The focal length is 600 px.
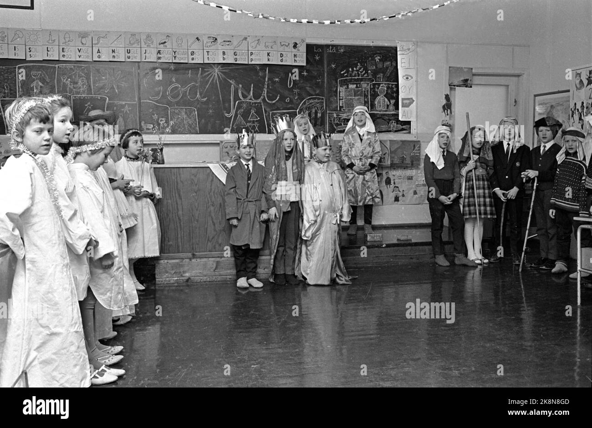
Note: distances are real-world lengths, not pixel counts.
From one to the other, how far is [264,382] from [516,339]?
6.01 ft

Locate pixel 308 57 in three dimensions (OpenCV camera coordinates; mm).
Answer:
(171, -2061, 7883)

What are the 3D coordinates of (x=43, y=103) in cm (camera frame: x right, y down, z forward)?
(-121, -53, 286)

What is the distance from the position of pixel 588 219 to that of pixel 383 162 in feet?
12.1

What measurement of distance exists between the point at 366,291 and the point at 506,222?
267 cm

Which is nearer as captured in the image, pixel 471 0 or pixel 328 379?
pixel 328 379

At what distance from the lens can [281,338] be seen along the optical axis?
413 cm

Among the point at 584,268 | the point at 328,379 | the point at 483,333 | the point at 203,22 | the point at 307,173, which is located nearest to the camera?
the point at 328,379

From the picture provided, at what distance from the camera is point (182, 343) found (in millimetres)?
4062

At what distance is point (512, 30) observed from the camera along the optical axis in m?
8.55

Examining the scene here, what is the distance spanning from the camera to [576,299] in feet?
16.9

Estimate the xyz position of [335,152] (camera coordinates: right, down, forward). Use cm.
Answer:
(53, -82, 788)

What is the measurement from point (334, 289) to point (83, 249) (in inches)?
124

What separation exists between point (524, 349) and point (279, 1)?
569 centimetres

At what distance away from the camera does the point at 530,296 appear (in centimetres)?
530

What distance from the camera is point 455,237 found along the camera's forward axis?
278 inches

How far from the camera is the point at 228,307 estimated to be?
16.6 ft

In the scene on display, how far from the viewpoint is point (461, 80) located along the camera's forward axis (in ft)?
27.7

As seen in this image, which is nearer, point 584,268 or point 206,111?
point 584,268

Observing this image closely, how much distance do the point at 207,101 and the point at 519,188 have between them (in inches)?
156

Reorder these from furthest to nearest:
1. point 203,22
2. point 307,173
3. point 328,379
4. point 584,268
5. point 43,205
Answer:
point 203,22 > point 307,173 > point 584,268 > point 328,379 > point 43,205

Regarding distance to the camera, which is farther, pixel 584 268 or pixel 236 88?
pixel 236 88

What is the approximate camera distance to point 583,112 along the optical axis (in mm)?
7246
